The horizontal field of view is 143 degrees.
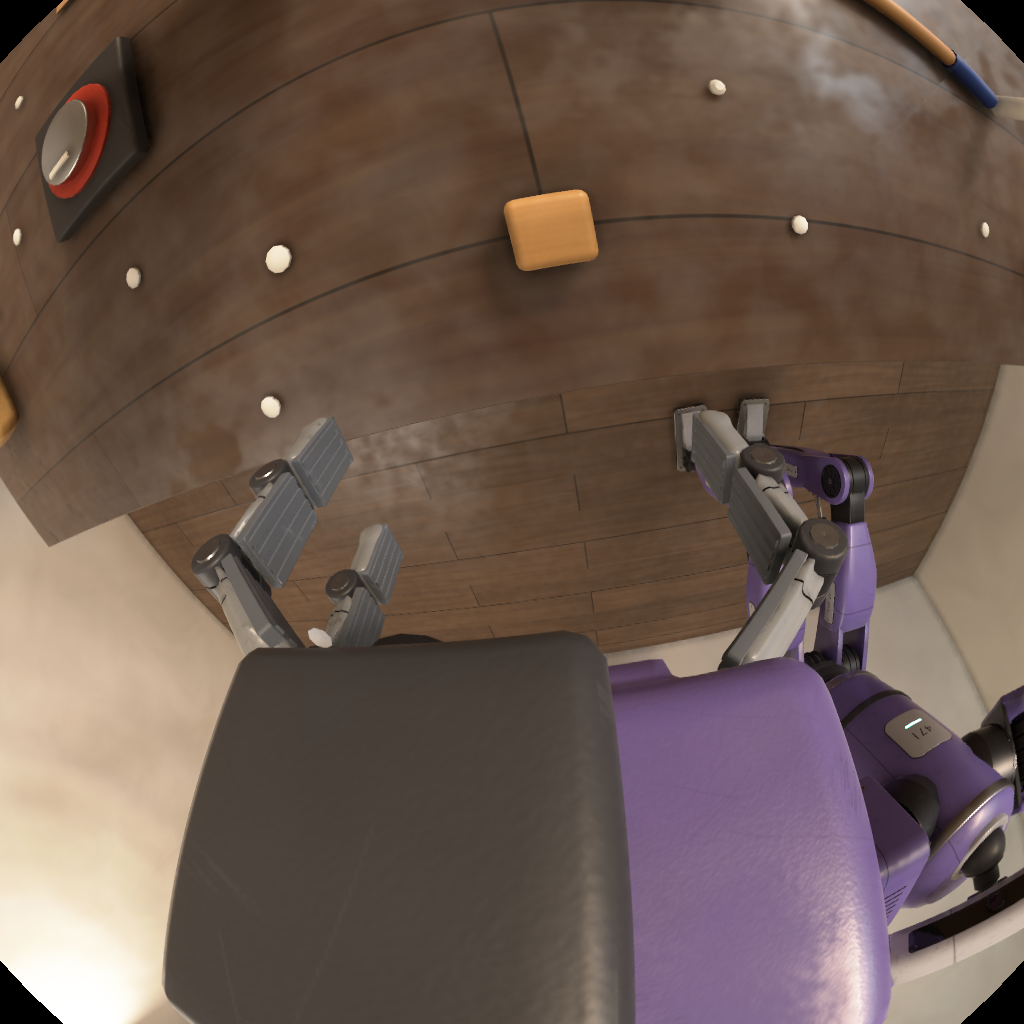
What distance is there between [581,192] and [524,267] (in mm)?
47

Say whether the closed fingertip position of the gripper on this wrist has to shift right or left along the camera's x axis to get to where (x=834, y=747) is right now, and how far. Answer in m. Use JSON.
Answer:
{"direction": "right", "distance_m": 0.029}

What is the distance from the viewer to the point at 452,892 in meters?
0.01

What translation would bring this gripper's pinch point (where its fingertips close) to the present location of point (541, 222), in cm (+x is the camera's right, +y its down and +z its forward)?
(0.9, -11.5, 0.4)

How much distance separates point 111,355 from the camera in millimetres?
203

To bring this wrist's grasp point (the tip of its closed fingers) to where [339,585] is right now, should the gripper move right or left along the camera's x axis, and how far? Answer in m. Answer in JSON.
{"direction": "left", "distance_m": 0.071}

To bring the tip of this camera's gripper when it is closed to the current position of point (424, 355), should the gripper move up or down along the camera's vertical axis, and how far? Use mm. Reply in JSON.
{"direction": "up", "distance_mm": 74}

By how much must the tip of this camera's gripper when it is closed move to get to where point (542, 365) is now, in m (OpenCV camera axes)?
(0.013, -0.068, 0.080)

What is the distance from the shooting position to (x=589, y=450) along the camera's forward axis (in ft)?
3.73

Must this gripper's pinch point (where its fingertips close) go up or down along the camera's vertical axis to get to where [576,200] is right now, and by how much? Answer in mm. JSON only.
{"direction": "up", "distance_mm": 124}

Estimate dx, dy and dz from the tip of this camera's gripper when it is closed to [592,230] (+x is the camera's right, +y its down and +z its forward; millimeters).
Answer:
(33, -114, 7)

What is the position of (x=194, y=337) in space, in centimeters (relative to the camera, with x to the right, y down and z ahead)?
(-22.1, -12.2, 20.7)

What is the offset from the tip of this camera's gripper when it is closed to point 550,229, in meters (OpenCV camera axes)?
(0.013, -0.113, 0.006)

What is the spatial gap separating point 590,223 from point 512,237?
0.124ft

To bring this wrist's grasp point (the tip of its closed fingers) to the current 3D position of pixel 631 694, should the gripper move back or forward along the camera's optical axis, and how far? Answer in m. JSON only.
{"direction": "back", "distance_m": 0.111}

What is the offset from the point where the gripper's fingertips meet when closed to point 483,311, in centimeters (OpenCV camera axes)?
(-2.1, -9.4, 5.8)

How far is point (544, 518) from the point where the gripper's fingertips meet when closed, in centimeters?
115.6

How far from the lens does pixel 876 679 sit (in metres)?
0.48

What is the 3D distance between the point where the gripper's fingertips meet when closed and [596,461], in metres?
1.04

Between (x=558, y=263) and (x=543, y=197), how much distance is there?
3.4cm
